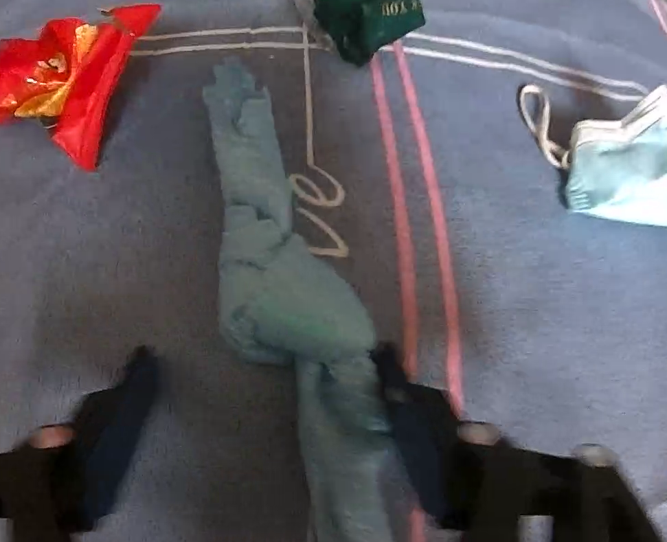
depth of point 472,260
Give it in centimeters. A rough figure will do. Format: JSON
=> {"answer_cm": 14}
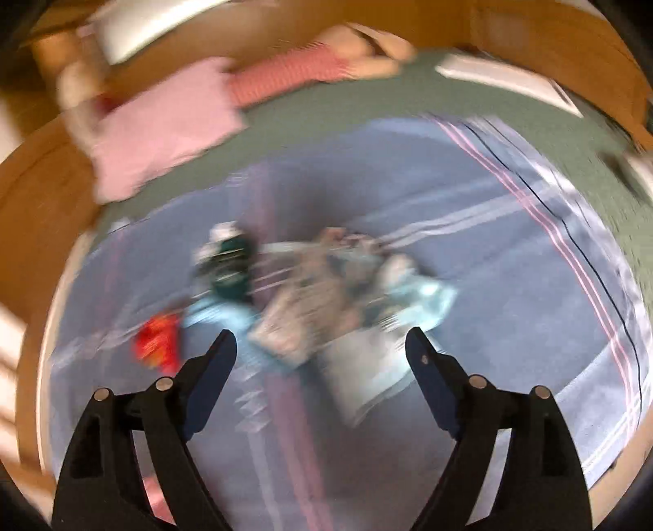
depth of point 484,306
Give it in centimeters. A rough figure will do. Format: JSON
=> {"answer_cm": 19}
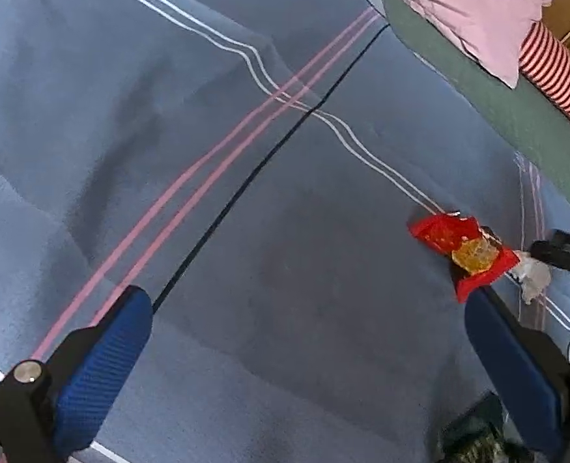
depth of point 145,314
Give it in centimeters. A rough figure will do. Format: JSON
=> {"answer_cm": 11}
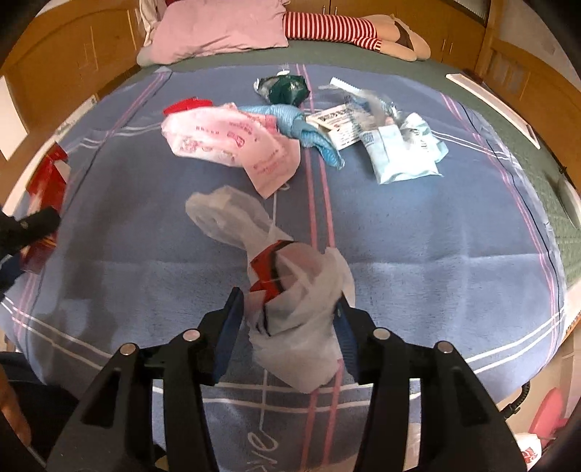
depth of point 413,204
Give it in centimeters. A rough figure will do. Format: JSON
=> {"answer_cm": 19}
